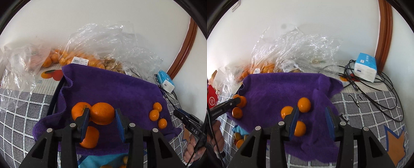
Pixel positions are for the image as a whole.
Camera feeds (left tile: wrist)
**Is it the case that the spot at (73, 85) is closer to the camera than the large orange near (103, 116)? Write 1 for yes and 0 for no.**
0

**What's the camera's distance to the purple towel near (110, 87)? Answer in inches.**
The purple towel near (110, 87) appears at a camera distance of 9.0 inches.

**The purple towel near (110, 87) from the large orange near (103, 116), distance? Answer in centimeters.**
Measured point to point, the purple towel near (110, 87) and the large orange near (103, 116) are 13.3 centimeters apart.

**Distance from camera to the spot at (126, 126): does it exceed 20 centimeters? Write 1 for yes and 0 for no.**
0

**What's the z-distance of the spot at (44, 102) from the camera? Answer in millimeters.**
The spot at (44, 102) is at a depth of 141 millimeters.

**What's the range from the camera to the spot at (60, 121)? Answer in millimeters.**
From the viewpoint of this photo, the spot at (60, 121) is 117 millimeters away.

